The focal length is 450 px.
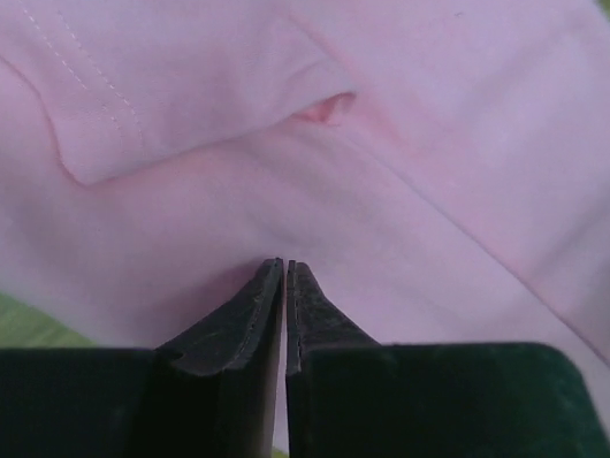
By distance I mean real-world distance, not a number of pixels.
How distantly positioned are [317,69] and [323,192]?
42 mm

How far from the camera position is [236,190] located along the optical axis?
154 mm

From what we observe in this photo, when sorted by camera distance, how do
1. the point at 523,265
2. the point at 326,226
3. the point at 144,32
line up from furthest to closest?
the point at 523,265 → the point at 326,226 → the point at 144,32

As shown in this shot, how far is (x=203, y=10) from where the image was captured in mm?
134

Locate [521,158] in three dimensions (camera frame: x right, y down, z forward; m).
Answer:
(0.087, -0.028, 0.179)

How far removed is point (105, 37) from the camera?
0.129 metres

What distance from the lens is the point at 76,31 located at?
0.126 meters

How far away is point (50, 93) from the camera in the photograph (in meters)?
0.132

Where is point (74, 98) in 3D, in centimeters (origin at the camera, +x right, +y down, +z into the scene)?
(-6.9, -3.9, 13.2)

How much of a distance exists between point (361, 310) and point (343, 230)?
33mm

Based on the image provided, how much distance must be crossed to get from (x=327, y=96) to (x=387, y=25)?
1.40 inches

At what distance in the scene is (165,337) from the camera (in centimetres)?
16.2

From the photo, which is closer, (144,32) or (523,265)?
(144,32)

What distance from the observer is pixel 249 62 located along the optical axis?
0.140 metres

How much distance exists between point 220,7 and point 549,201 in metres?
0.148

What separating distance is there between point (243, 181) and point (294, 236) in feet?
0.089

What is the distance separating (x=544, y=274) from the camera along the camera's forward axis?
7.62 inches

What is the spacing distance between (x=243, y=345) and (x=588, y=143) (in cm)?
17.7

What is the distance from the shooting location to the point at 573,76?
179 millimetres

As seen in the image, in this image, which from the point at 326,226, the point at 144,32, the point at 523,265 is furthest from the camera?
the point at 523,265

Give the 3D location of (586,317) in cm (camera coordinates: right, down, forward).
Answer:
(12.8, 4.0, 20.4)

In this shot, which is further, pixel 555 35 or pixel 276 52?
pixel 555 35

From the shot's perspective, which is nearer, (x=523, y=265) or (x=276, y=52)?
(x=276, y=52)
